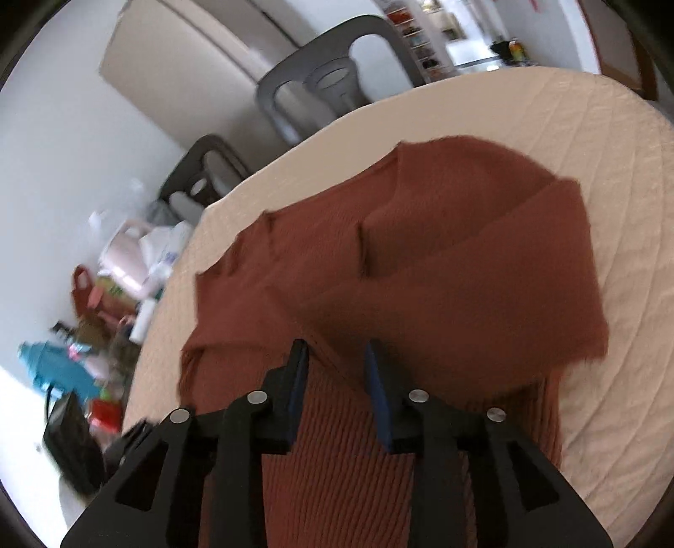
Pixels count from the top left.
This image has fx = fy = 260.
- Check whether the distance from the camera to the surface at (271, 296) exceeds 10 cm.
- yes
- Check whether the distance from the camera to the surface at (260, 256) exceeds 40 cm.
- no
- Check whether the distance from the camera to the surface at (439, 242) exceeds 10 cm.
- yes
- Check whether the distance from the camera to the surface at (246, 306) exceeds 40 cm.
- no
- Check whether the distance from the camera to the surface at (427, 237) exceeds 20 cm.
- no
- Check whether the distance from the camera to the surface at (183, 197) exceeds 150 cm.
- no
